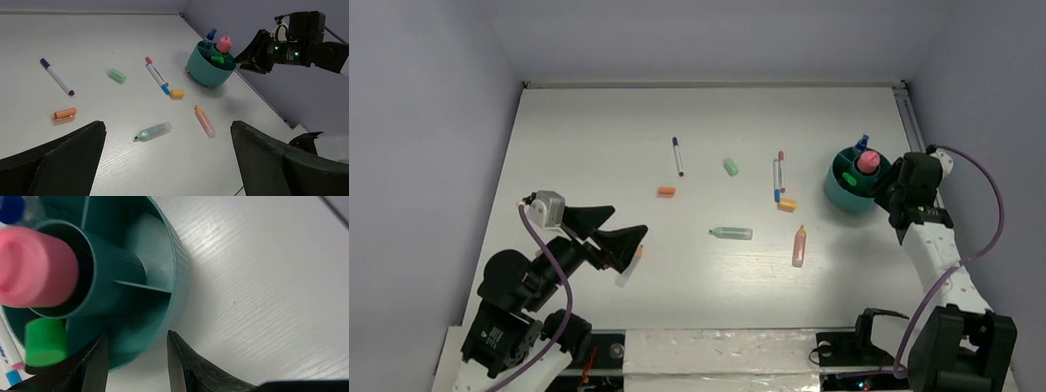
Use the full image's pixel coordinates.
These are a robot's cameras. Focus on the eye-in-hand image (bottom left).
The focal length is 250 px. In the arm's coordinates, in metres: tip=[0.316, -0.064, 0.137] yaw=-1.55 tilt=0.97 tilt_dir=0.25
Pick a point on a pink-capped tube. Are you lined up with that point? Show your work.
Pink-capped tube: at (28, 268)
Where the gripper would land if lowered vertically: (176, 329)
Gap right in the picture ≈ -0.043 m
Gap up in the picture ≈ 0.037 m
Picture right, in the arm's axes = (cos(yaw), sin(yaw)) = (cos(-1.55), sin(-1.55)) = (0.021, -1.000)
Picture up, in the arm's axes = (-sin(yaw), cos(yaw)) = (1.000, 0.021)
Move = gap right × picture right + gap up × picture up = -0.043 × (0.021, -1.000) + 0.037 × (1.000, 0.021) = (0.036, 0.044) m
Goal = tip + move = (0.316, -0.064) + (0.036, 0.044) = (0.352, -0.020) m
Distance to move = √(0.036² + 0.044²) = 0.057 m
Lined up (within 0.02 m)? 0.057 ≥ 0.02, so no
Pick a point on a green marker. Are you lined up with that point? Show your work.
Green marker: at (45, 340)
Where the gripper would land if lowered vertically: (176, 329)
Gap right in the picture ≈ -0.067 m
Gap up in the picture ≈ -0.004 m
Picture right, in the arm's axes = (cos(yaw), sin(yaw)) = (cos(-1.55), sin(-1.55)) = (0.021, -1.000)
Picture up, in the arm's axes = (-sin(yaw), cos(yaw)) = (1.000, 0.021)
Move = gap right × picture right + gap up × picture up = -0.067 × (0.021, -1.000) + (-0.004) × (1.000, 0.021) = (-0.005, 0.067) m
Goal = tip + move = (0.316, -0.064) + (-0.005, 0.067) = (0.311, 0.003) m
Distance to move = √((-0.005)² + 0.067²) = 0.067 m
Lined up (within 0.02 m)? 0.067 ≥ 0.02, so no
